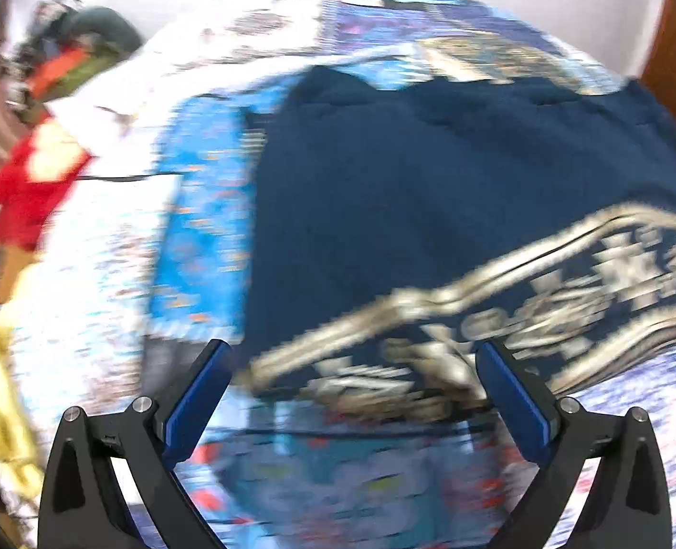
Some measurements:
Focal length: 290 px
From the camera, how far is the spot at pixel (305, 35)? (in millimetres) 336mm.
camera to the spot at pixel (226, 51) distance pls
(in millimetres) 326mm.
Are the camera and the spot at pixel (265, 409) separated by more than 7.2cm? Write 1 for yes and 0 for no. 1
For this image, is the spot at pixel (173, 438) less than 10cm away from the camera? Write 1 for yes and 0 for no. 1
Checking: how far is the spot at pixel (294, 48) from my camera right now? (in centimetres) 32.4cm.
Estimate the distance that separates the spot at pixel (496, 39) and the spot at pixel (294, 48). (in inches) 10.8in.
